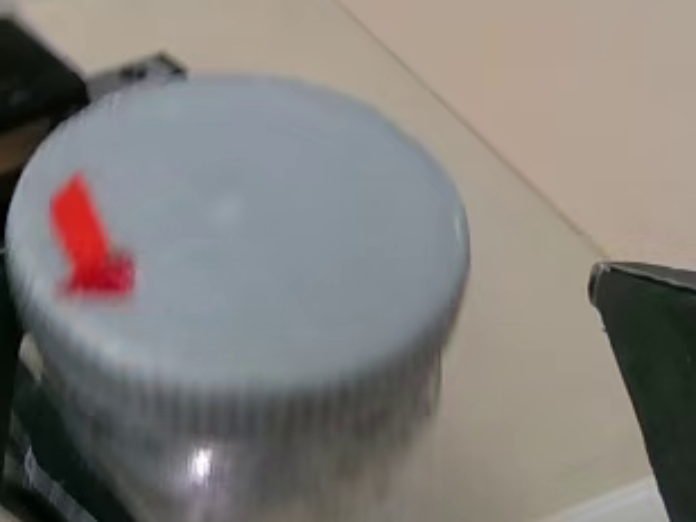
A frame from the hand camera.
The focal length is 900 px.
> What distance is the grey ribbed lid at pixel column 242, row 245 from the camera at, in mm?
I'd say 88 mm.
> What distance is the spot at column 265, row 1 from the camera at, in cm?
Around 57.1 cm.
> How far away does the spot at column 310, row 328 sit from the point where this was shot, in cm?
8.2 cm, roughly.
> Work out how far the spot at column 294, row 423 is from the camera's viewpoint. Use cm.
Close to 8.1 cm.
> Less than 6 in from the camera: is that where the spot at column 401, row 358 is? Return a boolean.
true
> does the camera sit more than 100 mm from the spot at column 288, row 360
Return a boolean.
false
